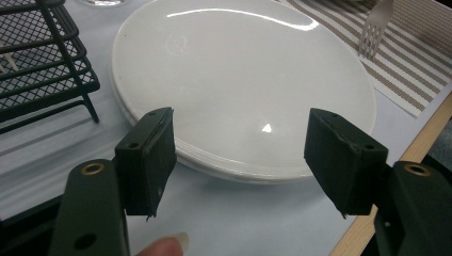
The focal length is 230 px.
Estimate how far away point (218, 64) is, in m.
0.20
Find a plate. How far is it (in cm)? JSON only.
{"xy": [235, 80], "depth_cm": 19.2}
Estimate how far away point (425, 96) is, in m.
0.23
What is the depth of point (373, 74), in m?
0.24
